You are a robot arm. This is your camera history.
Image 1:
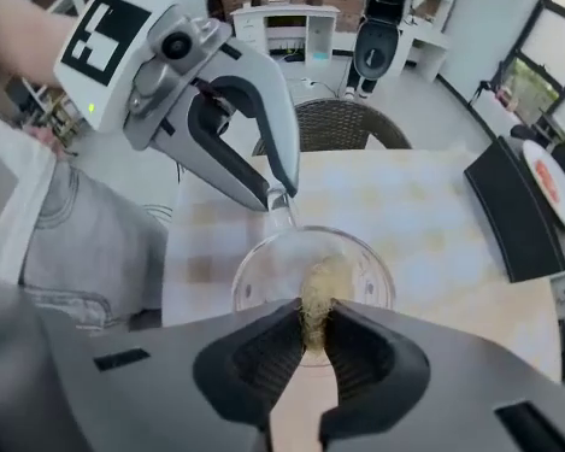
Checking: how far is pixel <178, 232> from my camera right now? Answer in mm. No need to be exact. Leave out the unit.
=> 229
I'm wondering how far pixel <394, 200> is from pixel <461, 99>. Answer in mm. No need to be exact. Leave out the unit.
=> 3087
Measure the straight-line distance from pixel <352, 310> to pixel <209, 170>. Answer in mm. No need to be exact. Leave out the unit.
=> 124
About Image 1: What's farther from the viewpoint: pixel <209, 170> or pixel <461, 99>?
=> pixel <461, 99>
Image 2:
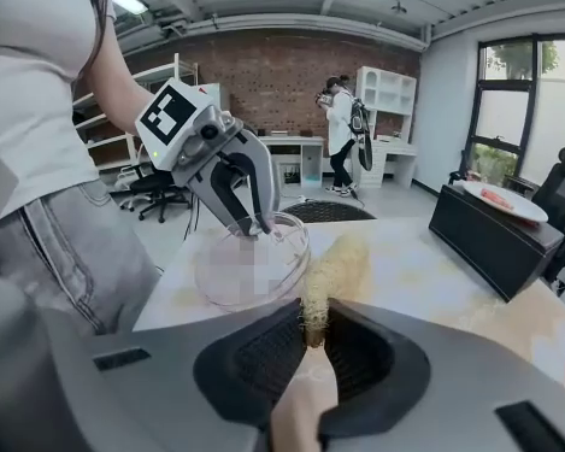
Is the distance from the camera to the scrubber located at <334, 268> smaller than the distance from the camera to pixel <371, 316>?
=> no
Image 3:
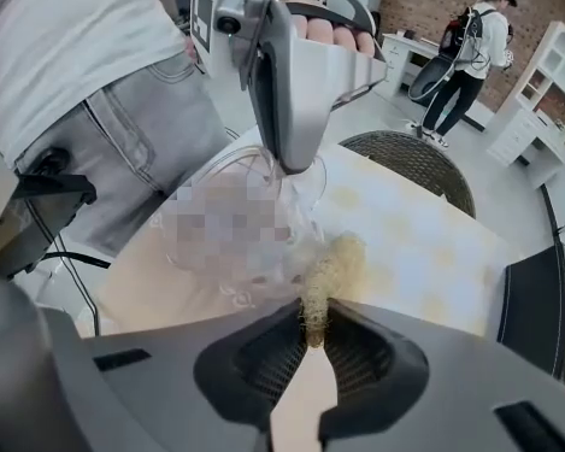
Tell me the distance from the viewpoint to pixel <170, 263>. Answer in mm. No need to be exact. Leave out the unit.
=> 201
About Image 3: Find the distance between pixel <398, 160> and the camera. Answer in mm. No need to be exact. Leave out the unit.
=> 485
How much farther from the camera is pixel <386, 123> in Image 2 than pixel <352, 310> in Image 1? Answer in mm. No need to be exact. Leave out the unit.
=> 2455
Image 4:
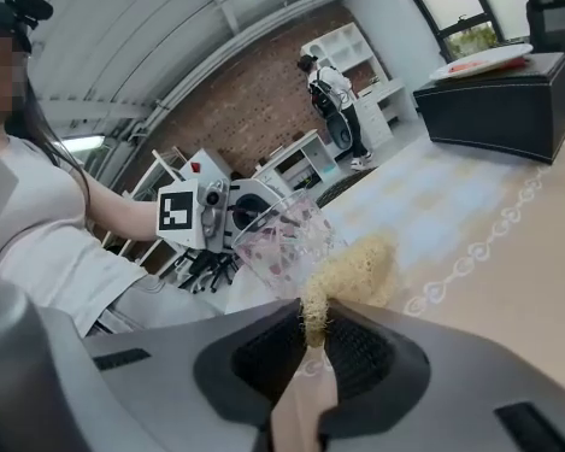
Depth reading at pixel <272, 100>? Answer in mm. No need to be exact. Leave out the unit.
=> 2629
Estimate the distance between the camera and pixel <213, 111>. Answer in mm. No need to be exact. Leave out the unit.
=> 2700
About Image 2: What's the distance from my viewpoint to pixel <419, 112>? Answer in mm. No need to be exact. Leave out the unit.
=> 2279
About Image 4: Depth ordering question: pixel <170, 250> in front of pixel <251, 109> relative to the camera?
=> no
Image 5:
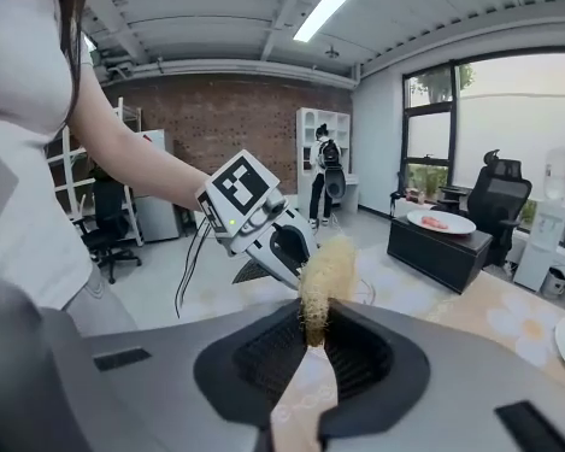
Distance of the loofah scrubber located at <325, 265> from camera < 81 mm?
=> no
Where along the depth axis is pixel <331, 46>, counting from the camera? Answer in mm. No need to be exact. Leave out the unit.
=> 1898
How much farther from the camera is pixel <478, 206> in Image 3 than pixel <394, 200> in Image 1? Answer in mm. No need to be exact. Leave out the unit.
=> 806
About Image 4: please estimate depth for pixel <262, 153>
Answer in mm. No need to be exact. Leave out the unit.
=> 3029
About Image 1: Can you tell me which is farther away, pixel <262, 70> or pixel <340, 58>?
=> pixel <340, 58>
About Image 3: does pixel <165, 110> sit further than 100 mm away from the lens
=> yes
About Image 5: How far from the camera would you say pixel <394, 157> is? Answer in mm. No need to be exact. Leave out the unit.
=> 2516
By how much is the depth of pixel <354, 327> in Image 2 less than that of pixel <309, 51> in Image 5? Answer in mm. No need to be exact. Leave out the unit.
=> 2095
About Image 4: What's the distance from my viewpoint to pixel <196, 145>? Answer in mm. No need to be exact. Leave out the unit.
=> 2942
